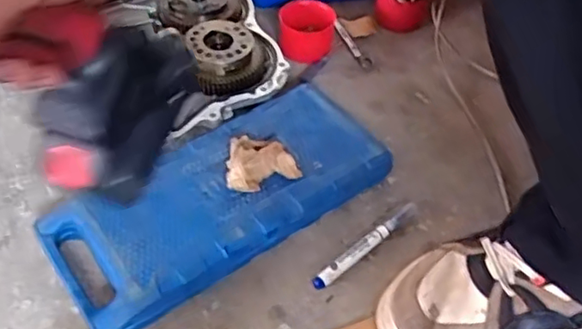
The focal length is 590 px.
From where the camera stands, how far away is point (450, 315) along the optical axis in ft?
1.50

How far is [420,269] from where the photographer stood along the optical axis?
19.49 inches

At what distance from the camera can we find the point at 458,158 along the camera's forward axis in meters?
0.62

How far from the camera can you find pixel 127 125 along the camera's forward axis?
0.36 metres

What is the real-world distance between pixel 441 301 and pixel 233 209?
19.4 cm

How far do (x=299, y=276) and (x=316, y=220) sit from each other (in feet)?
0.19

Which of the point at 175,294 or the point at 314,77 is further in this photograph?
the point at 314,77

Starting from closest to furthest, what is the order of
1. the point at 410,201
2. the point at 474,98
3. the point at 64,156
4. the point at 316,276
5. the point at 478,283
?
the point at 64,156
the point at 478,283
the point at 316,276
the point at 410,201
the point at 474,98

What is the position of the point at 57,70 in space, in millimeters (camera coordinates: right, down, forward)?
(-129, -52, 324)

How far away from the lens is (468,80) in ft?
2.37

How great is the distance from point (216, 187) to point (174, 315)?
120 mm

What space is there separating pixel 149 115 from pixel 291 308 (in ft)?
0.73

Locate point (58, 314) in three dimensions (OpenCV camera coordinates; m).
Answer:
(-0.196, 0.126, 0.493)

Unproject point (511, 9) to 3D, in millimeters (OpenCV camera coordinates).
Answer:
(110, -77, 296)

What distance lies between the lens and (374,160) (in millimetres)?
576

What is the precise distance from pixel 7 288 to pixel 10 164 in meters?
0.14

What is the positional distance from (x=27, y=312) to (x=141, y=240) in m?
0.11

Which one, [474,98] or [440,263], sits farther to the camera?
[474,98]

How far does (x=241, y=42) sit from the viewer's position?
0.64 m

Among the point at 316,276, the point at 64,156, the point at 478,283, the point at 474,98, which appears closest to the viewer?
the point at 64,156

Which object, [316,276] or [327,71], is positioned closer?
[316,276]

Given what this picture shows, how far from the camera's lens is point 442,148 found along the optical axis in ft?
2.08

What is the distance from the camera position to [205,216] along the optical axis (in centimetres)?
52.2
